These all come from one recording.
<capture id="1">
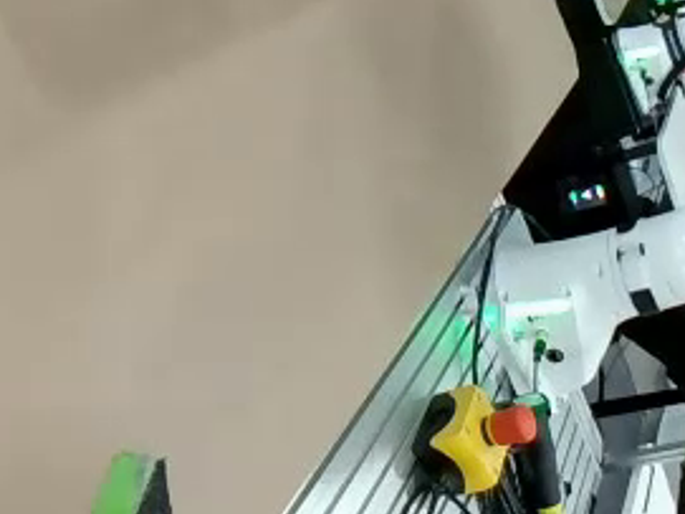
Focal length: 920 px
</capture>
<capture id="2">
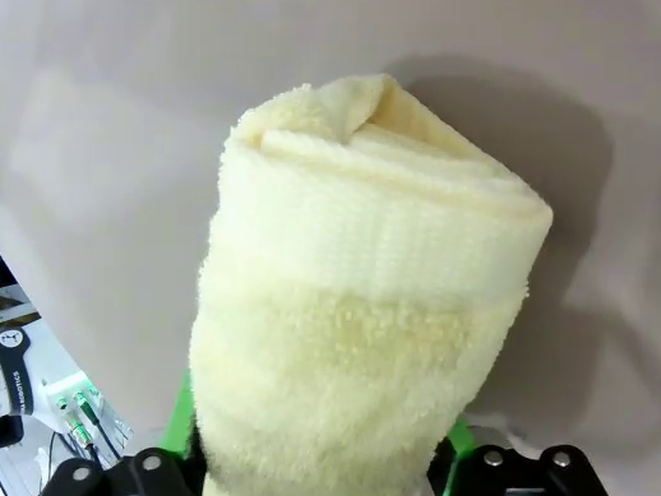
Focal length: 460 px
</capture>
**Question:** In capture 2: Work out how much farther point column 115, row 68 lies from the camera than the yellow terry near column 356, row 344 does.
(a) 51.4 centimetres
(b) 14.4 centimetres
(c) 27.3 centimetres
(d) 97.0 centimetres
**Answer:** b

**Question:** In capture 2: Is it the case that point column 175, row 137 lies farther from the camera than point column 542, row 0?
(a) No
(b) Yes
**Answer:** b

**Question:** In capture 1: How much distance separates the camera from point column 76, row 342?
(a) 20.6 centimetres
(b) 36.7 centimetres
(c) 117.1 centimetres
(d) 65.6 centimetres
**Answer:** b

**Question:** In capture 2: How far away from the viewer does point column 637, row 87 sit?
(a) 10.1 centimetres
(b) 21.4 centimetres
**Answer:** a

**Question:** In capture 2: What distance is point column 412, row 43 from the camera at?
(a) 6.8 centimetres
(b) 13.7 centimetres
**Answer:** b

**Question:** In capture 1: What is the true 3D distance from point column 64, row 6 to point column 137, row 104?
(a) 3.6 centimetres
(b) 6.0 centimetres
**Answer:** b

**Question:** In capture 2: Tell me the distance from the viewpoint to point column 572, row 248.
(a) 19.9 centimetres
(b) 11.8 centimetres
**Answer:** b

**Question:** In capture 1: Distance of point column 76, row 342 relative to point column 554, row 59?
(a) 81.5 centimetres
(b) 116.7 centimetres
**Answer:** a

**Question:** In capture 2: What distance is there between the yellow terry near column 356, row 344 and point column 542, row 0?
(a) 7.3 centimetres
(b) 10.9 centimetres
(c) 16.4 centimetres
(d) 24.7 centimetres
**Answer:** b

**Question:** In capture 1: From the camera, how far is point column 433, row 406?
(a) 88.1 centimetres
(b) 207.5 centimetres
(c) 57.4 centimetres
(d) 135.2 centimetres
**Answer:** a

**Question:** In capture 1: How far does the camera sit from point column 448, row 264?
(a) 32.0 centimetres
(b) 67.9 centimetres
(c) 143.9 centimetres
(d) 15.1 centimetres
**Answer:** b

